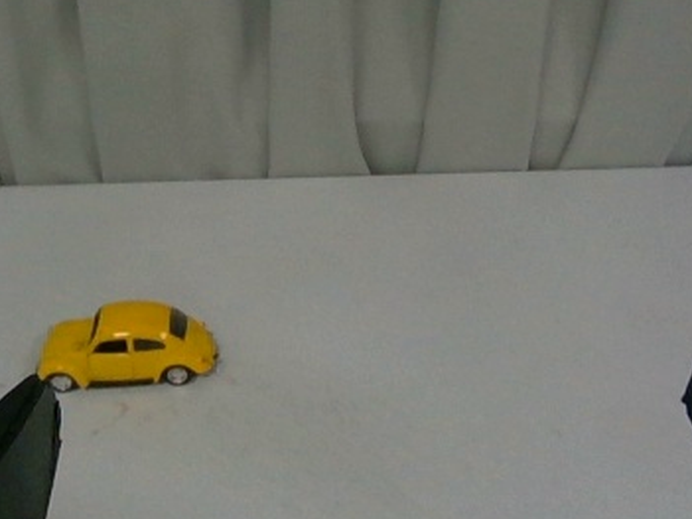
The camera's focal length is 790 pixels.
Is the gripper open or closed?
Open
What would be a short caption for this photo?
Yellow toy car on a pale surface
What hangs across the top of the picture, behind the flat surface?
A grey curtain
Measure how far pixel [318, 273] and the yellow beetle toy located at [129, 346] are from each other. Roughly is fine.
Estimated: 179 millimetres.
